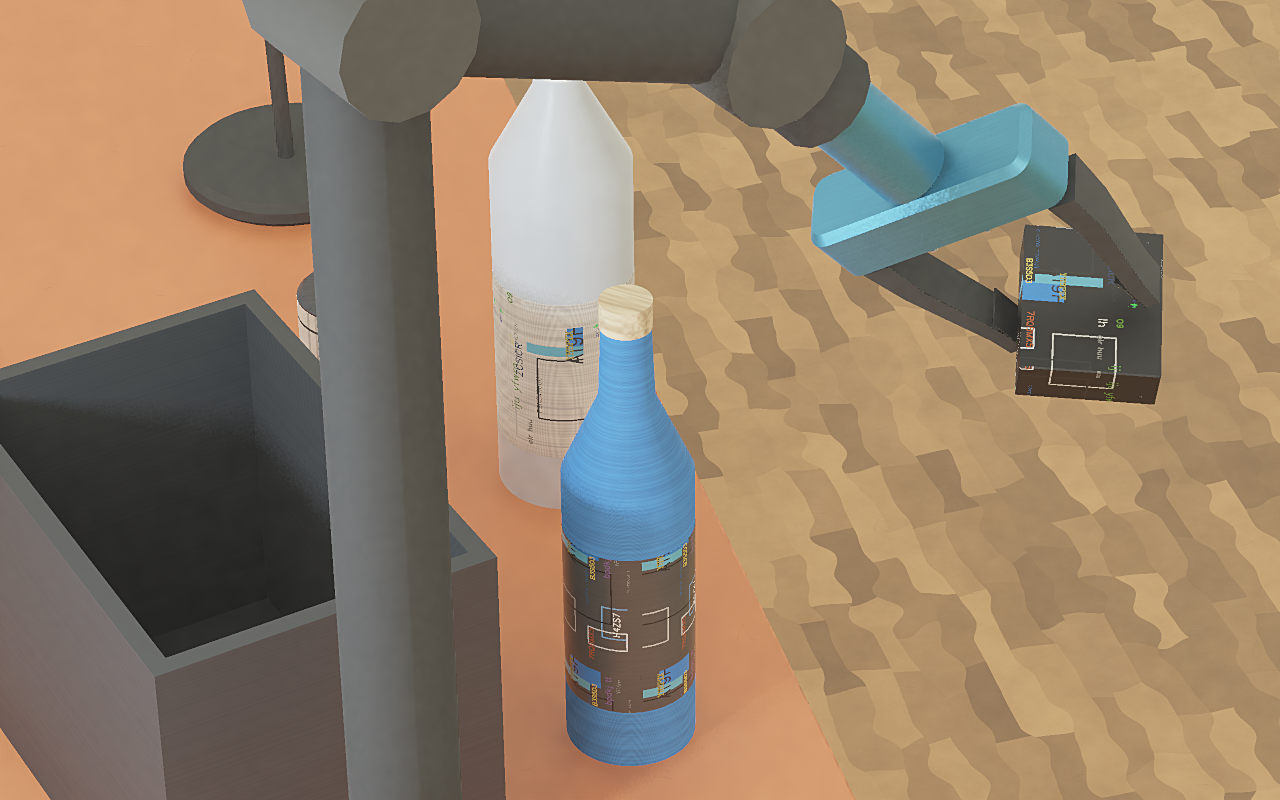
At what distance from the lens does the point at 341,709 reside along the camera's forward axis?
2.19 meters

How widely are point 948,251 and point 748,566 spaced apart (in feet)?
2.03

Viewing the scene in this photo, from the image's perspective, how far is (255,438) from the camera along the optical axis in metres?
2.45

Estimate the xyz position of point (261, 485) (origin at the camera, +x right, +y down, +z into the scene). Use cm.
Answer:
(-22.7, 5.1, 246.7)

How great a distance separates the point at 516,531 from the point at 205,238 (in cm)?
40.8

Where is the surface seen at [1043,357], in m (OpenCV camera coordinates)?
(0.210, -0.022, 2.137)

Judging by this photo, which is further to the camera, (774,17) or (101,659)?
(101,659)

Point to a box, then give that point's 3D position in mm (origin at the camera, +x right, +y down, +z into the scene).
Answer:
(1083, 323), at (232, -40, 2148)

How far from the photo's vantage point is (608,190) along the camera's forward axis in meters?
2.47

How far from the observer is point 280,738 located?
2.18 meters

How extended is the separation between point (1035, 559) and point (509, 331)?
1.65 meters

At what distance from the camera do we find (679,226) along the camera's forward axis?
4615 mm

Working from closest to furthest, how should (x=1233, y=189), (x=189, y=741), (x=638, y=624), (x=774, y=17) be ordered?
1. (x=774, y=17)
2. (x=189, y=741)
3. (x=638, y=624)
4. (x=1233, y=189)

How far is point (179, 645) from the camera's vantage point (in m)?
2.48

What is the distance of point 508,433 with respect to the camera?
2.59 metres

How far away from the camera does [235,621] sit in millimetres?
2502

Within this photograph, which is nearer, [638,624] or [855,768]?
[638,624]

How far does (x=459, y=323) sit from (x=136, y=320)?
0.22 metres
